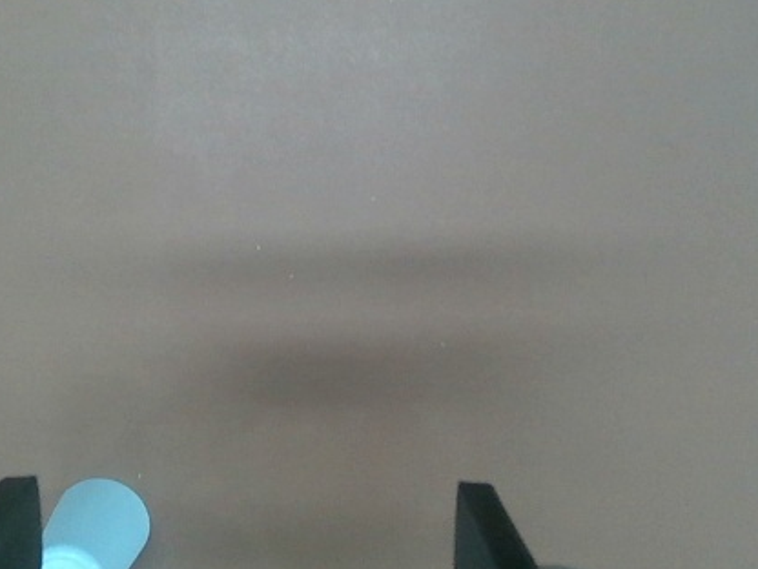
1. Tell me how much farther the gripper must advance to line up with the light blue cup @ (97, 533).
About 12.2 inches.
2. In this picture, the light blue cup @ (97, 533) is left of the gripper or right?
Left!
